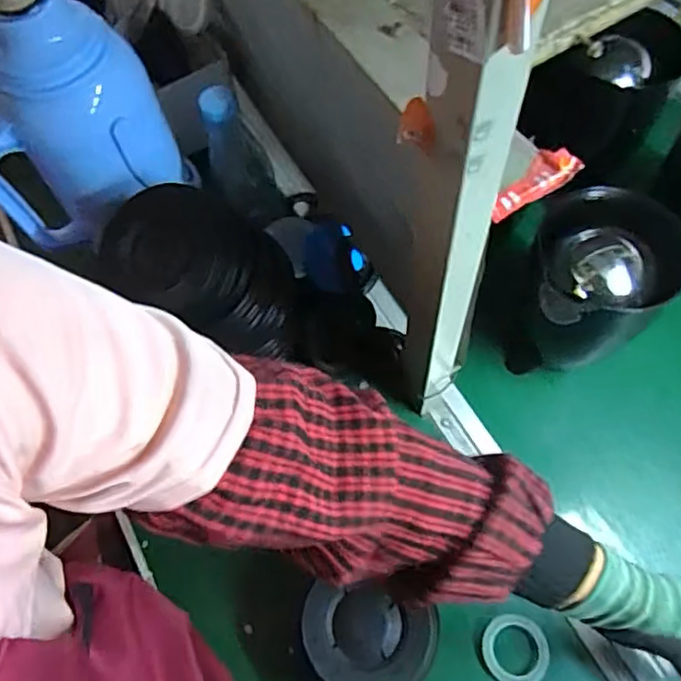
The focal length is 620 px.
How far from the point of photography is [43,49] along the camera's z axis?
457 millimetres

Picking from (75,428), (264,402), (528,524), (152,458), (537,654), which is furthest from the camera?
(537,654)

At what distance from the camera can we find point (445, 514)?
38.2 cm

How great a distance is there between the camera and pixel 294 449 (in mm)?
322

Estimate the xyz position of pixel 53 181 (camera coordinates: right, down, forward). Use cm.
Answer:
(-24.9, -13.8, 53.8)

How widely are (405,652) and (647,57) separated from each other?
61.2 cm

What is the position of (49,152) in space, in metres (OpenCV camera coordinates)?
(-0.246, -0.159, 0.523)

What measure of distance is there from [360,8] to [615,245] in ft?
0.969

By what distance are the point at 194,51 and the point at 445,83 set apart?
1.797 ft

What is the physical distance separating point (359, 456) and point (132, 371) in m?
0.149

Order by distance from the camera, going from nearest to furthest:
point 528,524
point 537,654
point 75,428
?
point 75,428
point 528,524
point 537,654

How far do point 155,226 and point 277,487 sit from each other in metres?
0.309

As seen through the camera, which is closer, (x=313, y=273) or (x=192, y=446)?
(x=192, y=446)

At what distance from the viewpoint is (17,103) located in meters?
0.484

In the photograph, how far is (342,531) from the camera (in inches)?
13.45

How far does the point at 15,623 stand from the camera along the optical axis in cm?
26.2

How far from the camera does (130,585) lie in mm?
540

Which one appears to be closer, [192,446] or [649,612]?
[192,446]

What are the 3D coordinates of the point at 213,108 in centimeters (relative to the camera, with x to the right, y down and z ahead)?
(-11.6, -21.1, 56.2)

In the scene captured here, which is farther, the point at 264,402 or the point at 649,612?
the point at 649,612

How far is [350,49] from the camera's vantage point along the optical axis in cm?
45.4

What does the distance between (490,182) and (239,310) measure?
0.857 ft

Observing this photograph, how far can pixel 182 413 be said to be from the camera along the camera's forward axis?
0.929 ft
